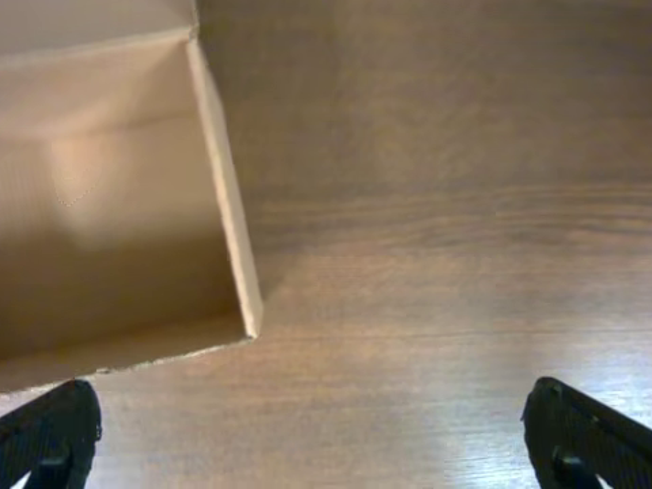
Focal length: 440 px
Estimate the camera's range to the container at (83, 273). [metres]
about 0.278 m

So how far is the container at (83, 273) from pixel (649, 272)? [metres]
about 0.392 m

Measured from the camera, is pixel (514, 311) farther than pixel (588, 402)?
yes

